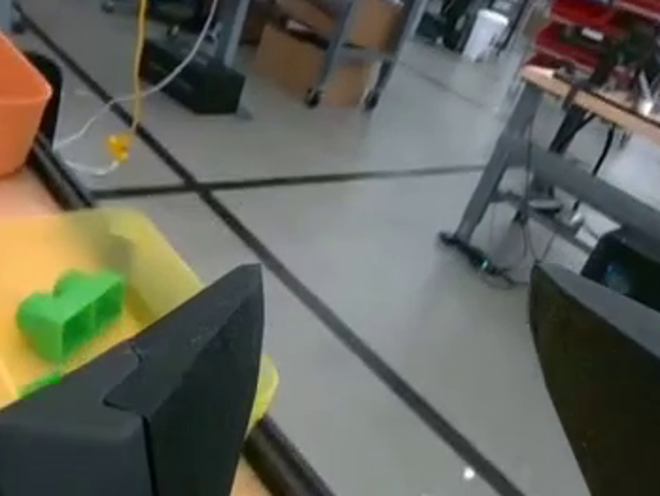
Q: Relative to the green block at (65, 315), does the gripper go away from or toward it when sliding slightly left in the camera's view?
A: Toward.
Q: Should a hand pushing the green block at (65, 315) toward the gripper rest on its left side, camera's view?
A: Yes.
